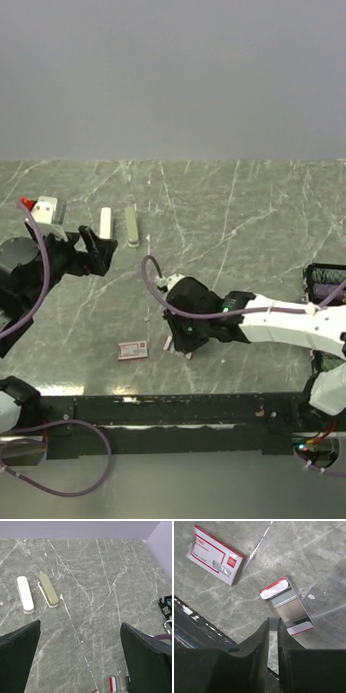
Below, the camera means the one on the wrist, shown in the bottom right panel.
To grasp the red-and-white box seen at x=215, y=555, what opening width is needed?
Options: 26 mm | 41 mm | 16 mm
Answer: 41 mm
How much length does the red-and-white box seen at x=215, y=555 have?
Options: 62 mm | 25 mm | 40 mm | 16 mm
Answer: 62 mm
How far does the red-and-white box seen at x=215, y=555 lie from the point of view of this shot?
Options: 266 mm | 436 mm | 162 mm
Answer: 162 mm
